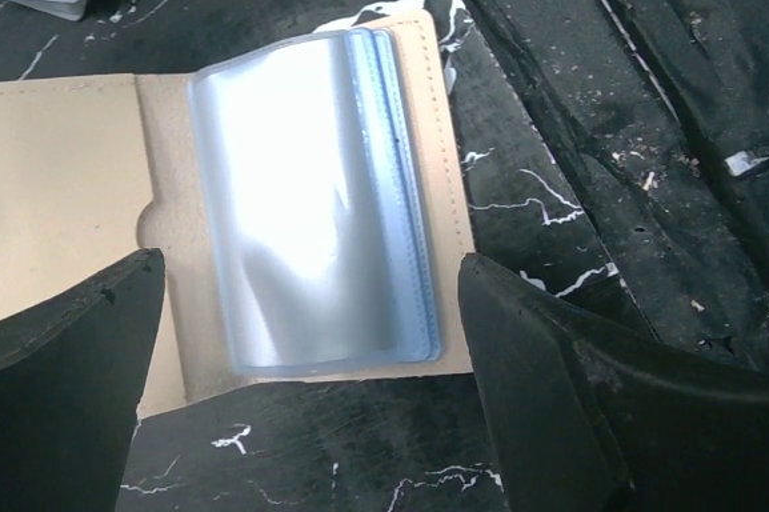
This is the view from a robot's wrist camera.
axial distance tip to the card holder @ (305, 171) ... 0.029 m
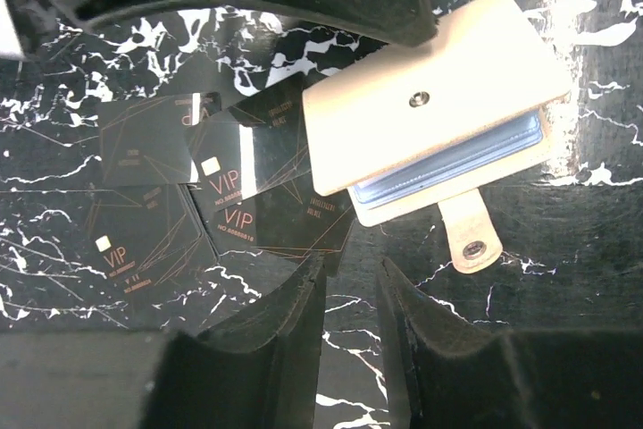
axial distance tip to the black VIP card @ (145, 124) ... 0.122 m
